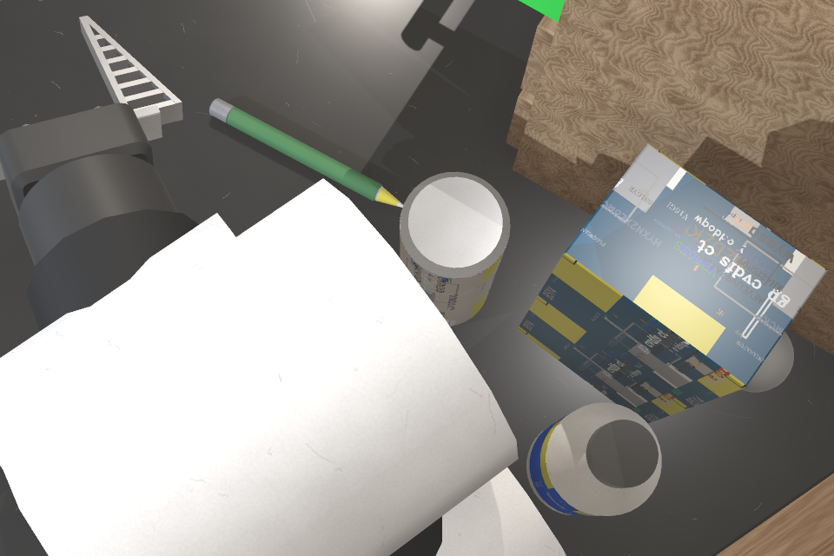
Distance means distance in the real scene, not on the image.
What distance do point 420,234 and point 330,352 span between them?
0.688 ft

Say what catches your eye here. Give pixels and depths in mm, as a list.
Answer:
- bottle [595,461]: 444 mm
- marker [301,152]: 611 mm

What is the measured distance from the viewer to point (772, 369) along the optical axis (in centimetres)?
55.6

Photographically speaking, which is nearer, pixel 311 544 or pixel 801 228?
pixel 311 544

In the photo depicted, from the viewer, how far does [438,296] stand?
51.7 cm

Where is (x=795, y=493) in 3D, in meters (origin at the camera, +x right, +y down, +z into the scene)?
(0.219, 0.125, 0.579)

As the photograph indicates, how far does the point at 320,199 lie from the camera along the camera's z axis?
29.9cm

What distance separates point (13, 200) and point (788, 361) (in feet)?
1.369

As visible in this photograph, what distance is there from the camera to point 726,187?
0.484 m

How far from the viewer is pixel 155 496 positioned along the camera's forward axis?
26.0 cm

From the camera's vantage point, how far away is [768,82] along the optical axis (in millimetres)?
388

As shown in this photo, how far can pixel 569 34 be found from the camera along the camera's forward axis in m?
0.439

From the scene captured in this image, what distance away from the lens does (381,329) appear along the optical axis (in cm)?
27.0

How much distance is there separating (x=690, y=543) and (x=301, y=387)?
37.9cm

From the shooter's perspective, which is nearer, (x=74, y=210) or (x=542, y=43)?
(x=74, y=210)

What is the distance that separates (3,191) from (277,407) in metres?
0.421

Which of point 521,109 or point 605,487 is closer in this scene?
point 605,487

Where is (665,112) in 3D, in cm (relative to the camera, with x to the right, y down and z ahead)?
(11.3, -7.5, 45.3)
